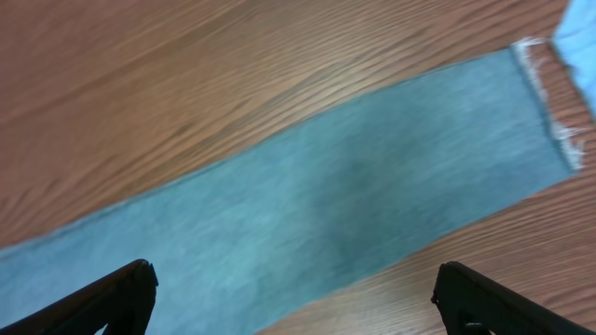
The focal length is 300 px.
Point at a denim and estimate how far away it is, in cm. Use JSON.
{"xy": [276, 226], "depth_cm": 32.6}
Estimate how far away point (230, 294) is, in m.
0.336
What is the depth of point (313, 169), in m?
0.318
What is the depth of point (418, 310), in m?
0.305
